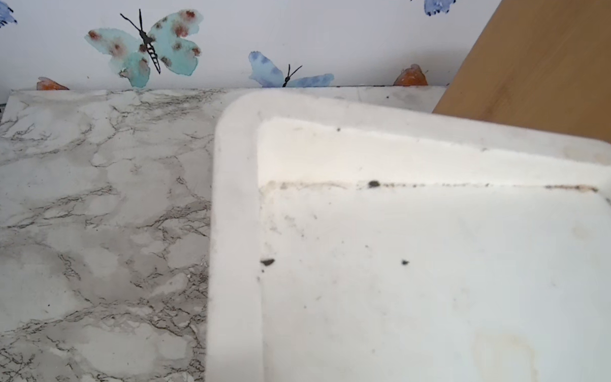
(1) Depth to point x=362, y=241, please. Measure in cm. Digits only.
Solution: 13.9
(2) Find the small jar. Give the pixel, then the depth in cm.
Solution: No small jar visible.
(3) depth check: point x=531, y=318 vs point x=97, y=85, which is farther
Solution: point x=97, y=85
